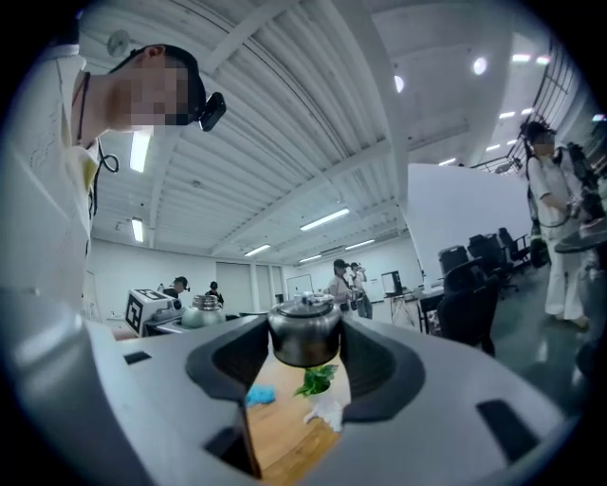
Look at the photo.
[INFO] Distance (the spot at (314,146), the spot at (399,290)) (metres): 2.85
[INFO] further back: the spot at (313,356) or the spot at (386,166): spot at (386,166)
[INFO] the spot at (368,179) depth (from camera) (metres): 2.43
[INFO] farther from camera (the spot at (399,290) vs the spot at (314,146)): spot at (399,290)
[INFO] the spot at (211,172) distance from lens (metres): 1.79
